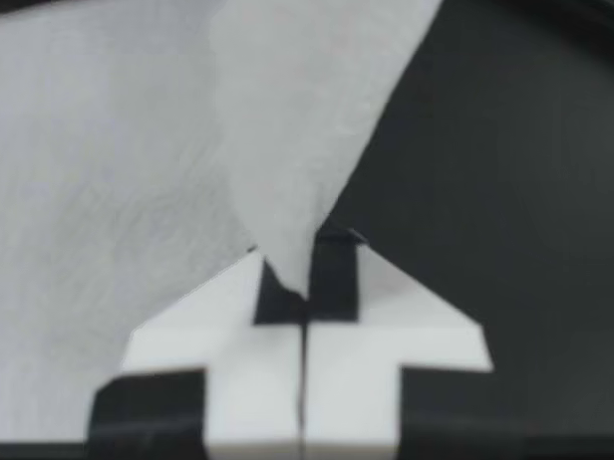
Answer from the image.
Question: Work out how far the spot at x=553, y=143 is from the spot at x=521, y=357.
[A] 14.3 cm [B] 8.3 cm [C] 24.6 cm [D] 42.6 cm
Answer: [A]

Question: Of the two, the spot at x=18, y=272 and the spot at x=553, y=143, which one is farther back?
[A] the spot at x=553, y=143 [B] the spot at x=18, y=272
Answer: [A]

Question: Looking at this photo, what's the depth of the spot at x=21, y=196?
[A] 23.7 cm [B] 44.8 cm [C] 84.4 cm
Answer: [A]

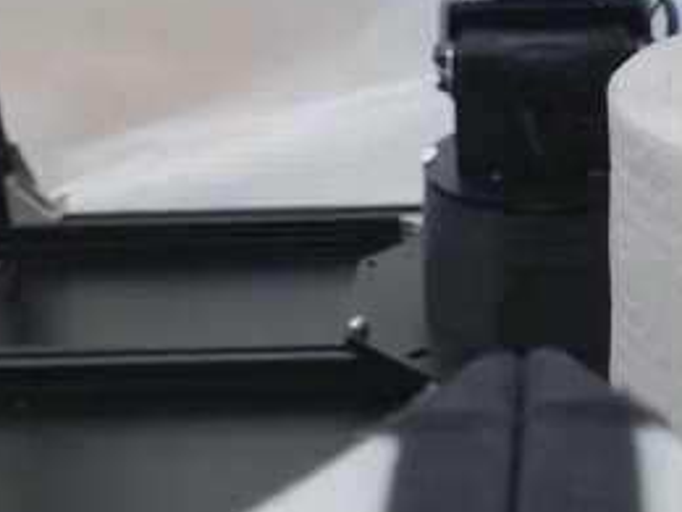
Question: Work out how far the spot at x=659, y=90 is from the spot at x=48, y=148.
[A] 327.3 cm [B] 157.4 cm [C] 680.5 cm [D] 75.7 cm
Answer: [D]

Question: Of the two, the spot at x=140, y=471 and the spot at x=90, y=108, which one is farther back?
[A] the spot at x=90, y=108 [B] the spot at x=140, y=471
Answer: [A]

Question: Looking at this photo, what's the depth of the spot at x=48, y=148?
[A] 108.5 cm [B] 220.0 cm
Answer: [A]

